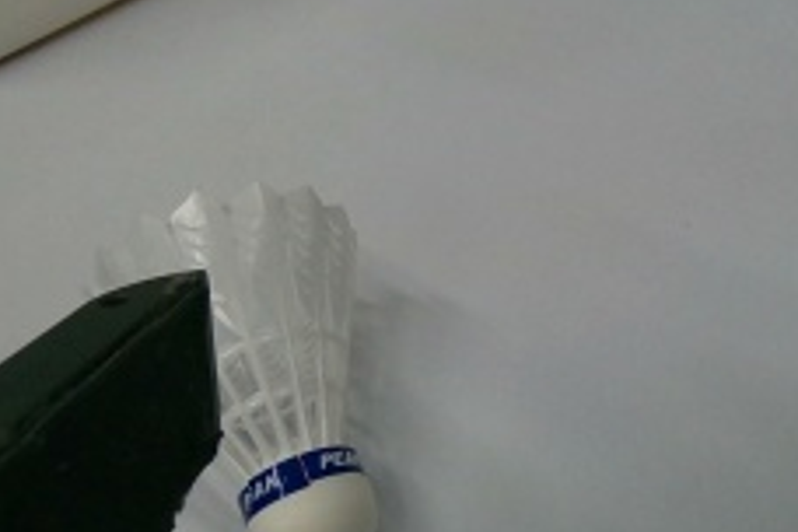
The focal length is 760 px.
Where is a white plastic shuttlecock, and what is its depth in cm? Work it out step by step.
Pixel: (271, 243)
Edges: (192, 197), (377, 518)
Size in pixels = √((377 - 192)² + (518 - 197)²) = 370 px
Real size ≈ 7.7 cm
Distance from the camera = focal length × real size / size in pixels = 760 × 7.7 / 370 = 15.8 cm
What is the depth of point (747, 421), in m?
0.168
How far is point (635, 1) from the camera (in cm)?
31.4
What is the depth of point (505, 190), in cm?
23.7
